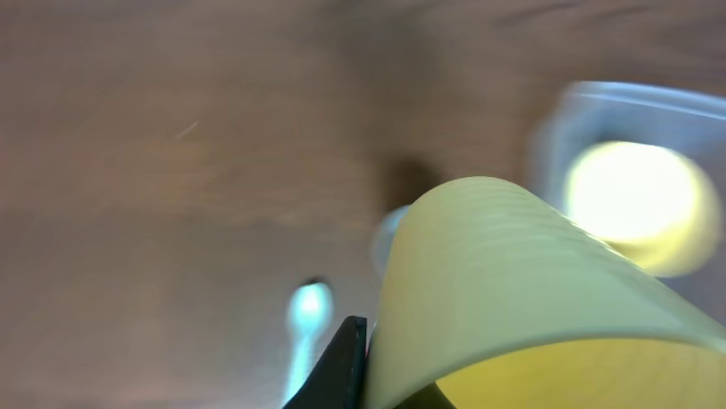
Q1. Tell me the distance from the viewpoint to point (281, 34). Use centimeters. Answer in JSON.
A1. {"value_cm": 42.8}

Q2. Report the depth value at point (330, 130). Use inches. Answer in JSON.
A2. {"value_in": 16.2}

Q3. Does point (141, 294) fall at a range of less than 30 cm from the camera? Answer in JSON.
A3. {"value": false}

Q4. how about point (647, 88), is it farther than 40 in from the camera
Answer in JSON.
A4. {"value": false}

